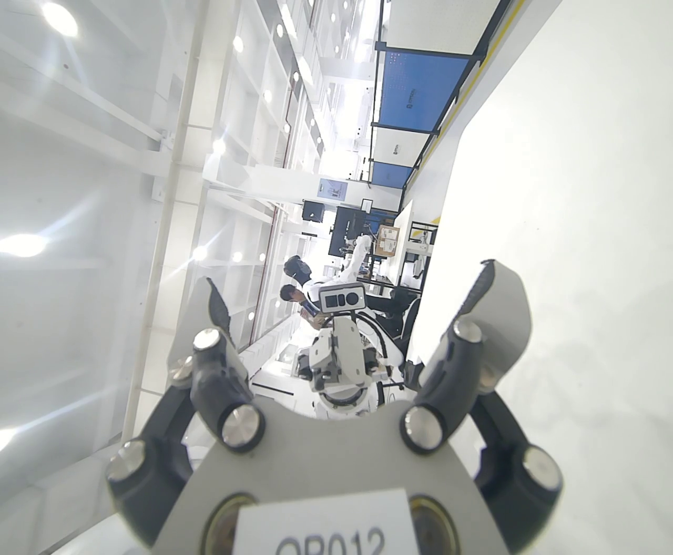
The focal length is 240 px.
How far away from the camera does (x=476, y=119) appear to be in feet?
1.607

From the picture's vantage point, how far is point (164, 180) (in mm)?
3035

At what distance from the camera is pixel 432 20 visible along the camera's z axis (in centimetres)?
190.3

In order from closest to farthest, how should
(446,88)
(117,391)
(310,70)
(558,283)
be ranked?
(558,283)
(446,88)
(117,391)
(310,70)

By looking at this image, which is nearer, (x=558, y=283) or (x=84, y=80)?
(x=558, y=283)

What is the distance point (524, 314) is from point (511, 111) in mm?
405

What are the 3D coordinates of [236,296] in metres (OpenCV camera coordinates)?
(-2.228, 0.698, 4.461)

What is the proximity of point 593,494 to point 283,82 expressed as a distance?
5316 mm

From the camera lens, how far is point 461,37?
6.445 ft

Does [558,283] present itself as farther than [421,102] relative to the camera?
No

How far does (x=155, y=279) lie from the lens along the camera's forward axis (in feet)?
9.996

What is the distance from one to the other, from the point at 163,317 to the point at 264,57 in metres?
4.124

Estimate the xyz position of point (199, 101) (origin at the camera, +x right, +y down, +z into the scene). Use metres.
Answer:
(-1.996, -2.067, 3.039)

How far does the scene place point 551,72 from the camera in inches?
10.92

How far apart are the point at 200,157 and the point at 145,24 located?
1.347m

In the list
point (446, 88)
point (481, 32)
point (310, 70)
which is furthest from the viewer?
point (310, 70)

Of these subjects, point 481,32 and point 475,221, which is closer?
point 475,221

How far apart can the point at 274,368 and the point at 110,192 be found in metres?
3.953

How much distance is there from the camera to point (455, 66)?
219.5 cm

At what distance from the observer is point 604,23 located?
8.38 inches

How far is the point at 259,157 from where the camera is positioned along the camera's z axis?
4212 millimetres

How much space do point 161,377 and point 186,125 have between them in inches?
131.25

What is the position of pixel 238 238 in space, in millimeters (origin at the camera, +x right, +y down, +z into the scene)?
(-2102, -390, 4269)
